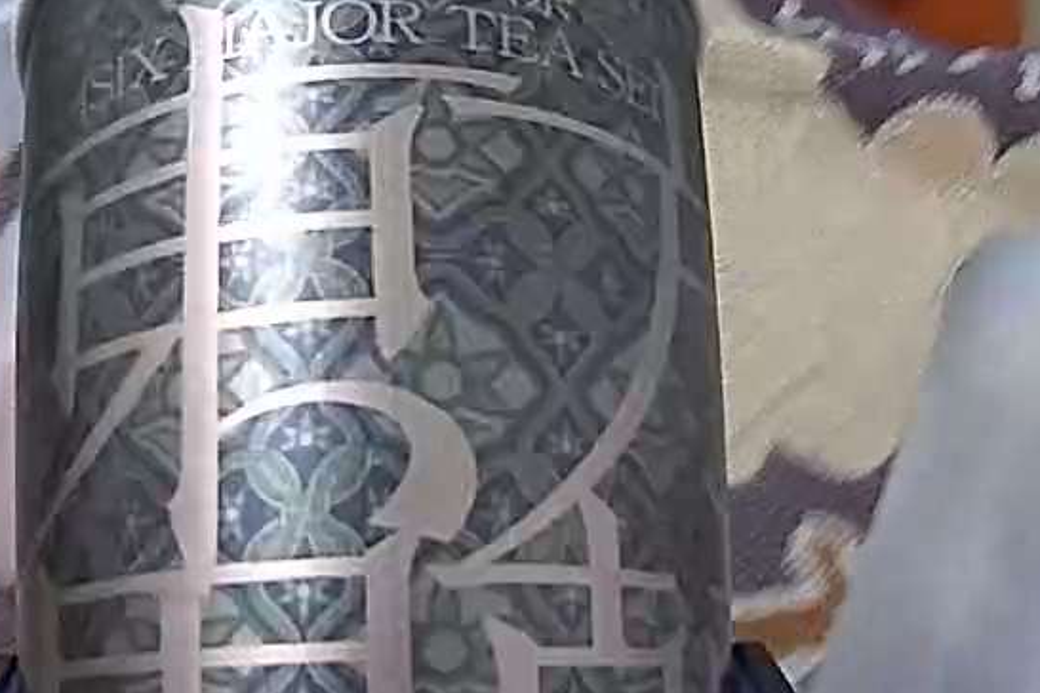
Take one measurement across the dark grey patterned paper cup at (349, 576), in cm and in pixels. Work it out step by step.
Real size ≈ 6.4 cm
Opposite edges: (24, 583), (725, 570)
Size in the image = √((725 - 24)² + (583 - 570)²) = 701 px
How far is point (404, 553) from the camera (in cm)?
8.9
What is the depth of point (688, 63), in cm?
12.1
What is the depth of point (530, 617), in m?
0.09
